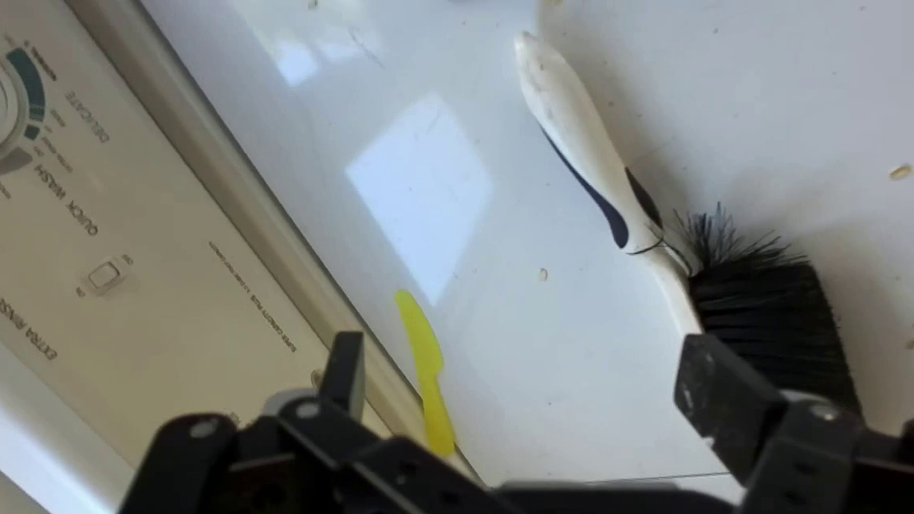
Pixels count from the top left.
Under the rule 'ignore the yellow plastic knife at <426, 351> unless it is the farther of it and the smooth plastic handle at <557, 98> from the lens', is the yellow plastic knife at <426, 351> ignored? no
If the camera may only move in a straight line, which of the smooth plastic handle at <557, 98> or the yellow plastic knife at <426, 351> is the shorter trip to bump? the smooth plastic handle
If the photo is revealed on screen with an upward wipe, which of the smooth plastic handle at <557, 98> or the yellow plastic knife at <426, 351> shows up first? the yellow plastic knife
